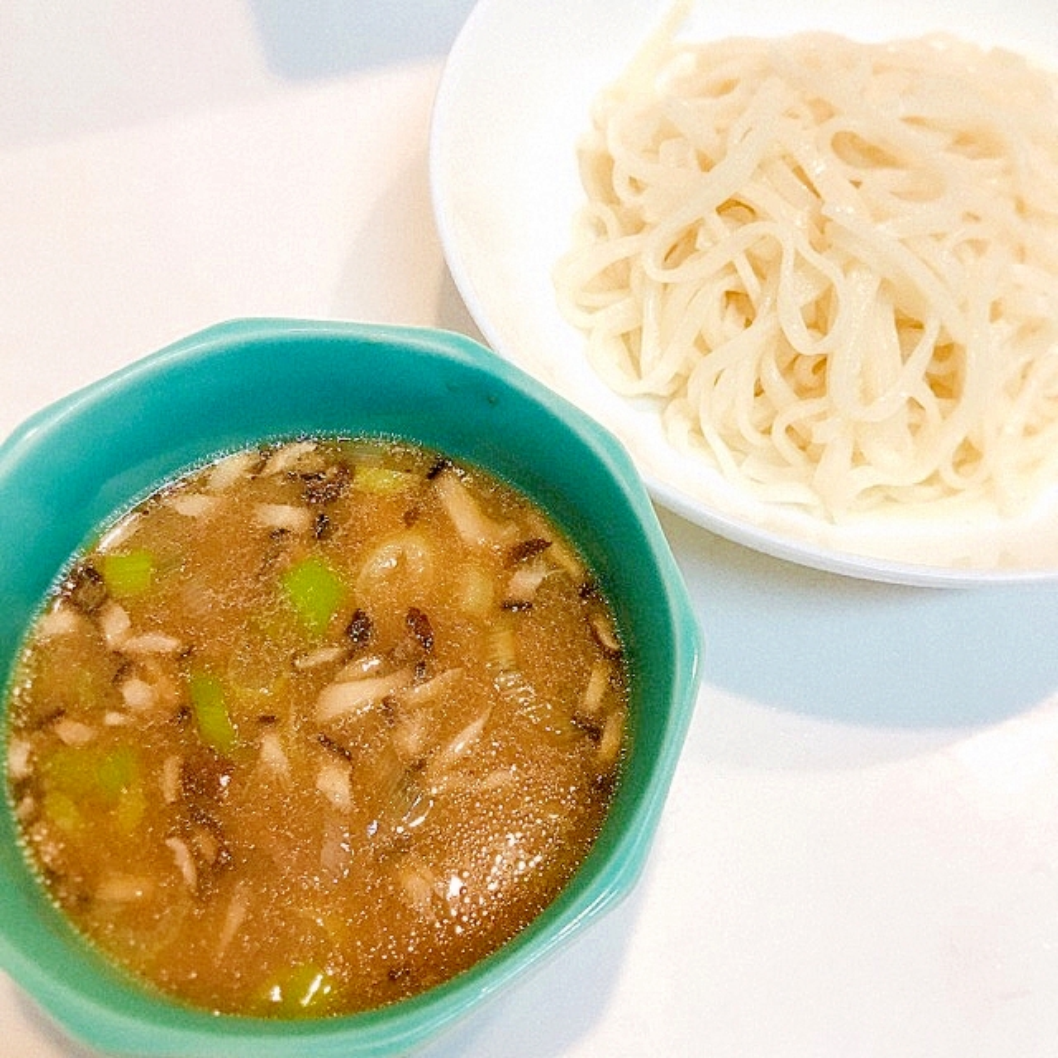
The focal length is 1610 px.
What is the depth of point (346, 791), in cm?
30.7
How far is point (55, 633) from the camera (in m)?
0.320
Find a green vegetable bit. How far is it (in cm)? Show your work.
Position in the image: (212, 711)
Endpoints: (199, 671), (227, 754)
Size in the image = √((227 - 199)² + (754 - 671)²) = 88 px
True size ≈ 1.7 cm
Distance = focal length × true size / size in the image = 1610 × 1.7 / 88 = 31.1 cm
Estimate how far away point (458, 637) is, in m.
0.326
